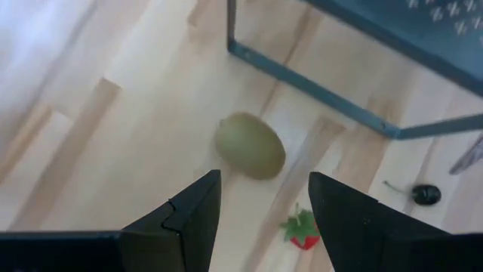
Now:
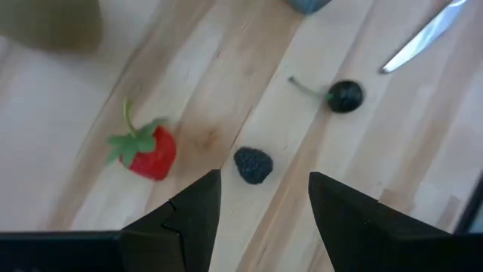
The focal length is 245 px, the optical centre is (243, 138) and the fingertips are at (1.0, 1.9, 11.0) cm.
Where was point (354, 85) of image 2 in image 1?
[432, 187]
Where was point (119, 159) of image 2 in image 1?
[291, 239]
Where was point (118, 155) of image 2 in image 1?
[290, 236]
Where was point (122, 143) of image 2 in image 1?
[293, 228]
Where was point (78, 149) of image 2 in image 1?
[260, 229]
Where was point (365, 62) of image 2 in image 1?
[437, 168]
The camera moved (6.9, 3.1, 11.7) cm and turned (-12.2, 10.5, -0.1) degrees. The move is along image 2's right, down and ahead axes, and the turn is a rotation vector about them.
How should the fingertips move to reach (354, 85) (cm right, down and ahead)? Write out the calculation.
Same point in image 1: (432, 187)
Lens distortion: small
With the camera's turn undone = (432, 187) rotated by (12.2, -10.5, 0.1) degrees = (366, 132)
Parallax in y = 132 - 85 = 47 px
Pixels from centre = 132 - 138 = -6 px
Depth = (focal length × move down - pixels from centre × move ahead) / parallax = (245 × 3.1 - (-6) × 11.7) / 47 = (759.5 - (-70.2)) / 47 = 829.7 / 47 = 17.7 cm
Right of the camera = (x - centre x) × depth / focal length = (354 - 243) × 17.7 / 245 = 8.0 cm
Down from the camera = (y - centre y) × depth / focal length = (85 - 138) × 17.7 / 245 = -3.8 cm
Offset = (right, down, depth) - fingertips = (8.0, -3.8, 17.7) - (1.0, 1.9, 11.0) = (7.0, -5.7, 6.7) cm
Would closing now pinch that exact spot? no
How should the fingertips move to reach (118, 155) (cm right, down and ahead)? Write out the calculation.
Same point in image 1: (290, 236)
Lens distortion: small
With the camera's turn undone = (290, 236) rotated by (12.2, -10.5, 0.1) degrees = (243, 178)
Parallax in x = 243 - 118 = 125 px
Pixels from centre = 243 - 243 = 0 px
Depth = (focal length × move right - pixels from centre × move ahead) / parallax = (245 × 6.9 - 0 × 11.7) / 125 = (1690.5 - 0) / 125 = 1690.5 / 125 = 13.5 cm
Right of the camera = (x - centre x) × depth / focal length = (118 - 243) × 13.5 / 245 = -6.9 cm
Down from the camera = (y - centre y) × depth / focal length = (155 - 138) × 13.5 / 245 = 0.9 cm
Offset = (right, down, depth) - fingertips = (-6.9, 0.9, 13.5) - (1.0, 1.9, 11.0) = (-7.9, -1.0, 2.5) cm
Would closing now pinch that exact spot? no
